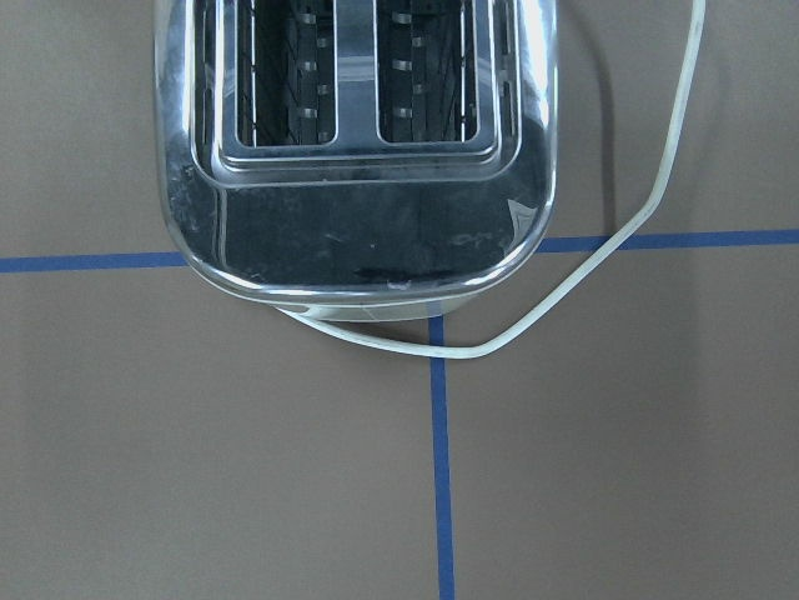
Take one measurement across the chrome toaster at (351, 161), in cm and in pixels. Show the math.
True span ~ 14.9 cm
Edge pixels: (159, 161), (556, 161)
Span in the image = 556 - 159 = 397 px
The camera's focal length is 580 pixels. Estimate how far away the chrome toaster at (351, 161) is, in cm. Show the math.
Distance = focal length * true span / span in the image = 580 * 14.9 / 397 = 21.8 cm
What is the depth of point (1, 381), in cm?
39.5
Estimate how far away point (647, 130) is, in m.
0.405
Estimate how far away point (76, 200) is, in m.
0.404
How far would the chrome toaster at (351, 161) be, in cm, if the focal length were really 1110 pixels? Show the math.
Distance = focal length * true span / span in the image = 1110 * 14.9 / 397 = 41.7 cm
